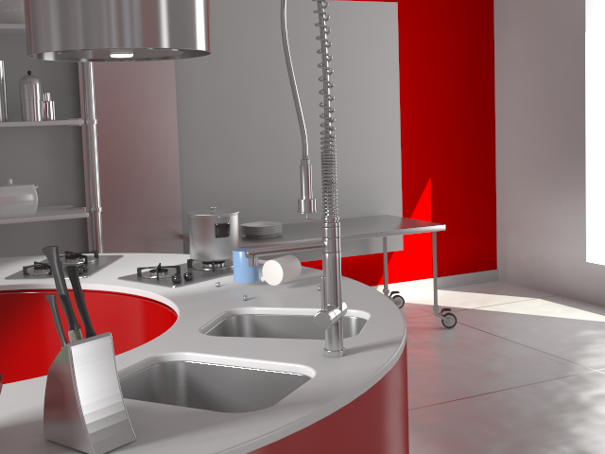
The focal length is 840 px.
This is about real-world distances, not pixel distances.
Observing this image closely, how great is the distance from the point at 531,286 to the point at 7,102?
416 cm

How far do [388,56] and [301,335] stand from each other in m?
3.97

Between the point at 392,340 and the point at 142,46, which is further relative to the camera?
the point at 142,46

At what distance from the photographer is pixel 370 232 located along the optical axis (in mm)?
5194

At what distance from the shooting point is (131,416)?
1545 millimetres

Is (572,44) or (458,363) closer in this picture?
(458,363)

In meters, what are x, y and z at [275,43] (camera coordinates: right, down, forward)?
(-0.18, -1.24, 5.59)

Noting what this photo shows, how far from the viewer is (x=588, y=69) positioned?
19.3 ft

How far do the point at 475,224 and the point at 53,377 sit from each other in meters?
5.74

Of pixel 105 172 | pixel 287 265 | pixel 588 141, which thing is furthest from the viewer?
pixel 588 141

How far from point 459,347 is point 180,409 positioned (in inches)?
145

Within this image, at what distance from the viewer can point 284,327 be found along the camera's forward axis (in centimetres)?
237

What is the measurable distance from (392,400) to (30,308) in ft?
4.94

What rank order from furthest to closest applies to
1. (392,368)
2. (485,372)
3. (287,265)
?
(485,372)
(287,265)
(392,368)

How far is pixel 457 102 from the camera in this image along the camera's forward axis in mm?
6635

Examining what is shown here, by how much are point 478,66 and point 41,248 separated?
369cm

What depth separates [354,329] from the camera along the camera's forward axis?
2.32 m

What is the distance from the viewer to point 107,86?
507cm

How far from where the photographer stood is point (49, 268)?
9.75 feet

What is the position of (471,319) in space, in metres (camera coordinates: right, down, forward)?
(1.15, 0.62, 5.73)

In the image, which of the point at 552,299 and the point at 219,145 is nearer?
the point at 219,145

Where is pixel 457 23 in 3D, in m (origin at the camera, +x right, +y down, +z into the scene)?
(1.22, -1.61, 6.56)

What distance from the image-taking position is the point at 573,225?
613cm
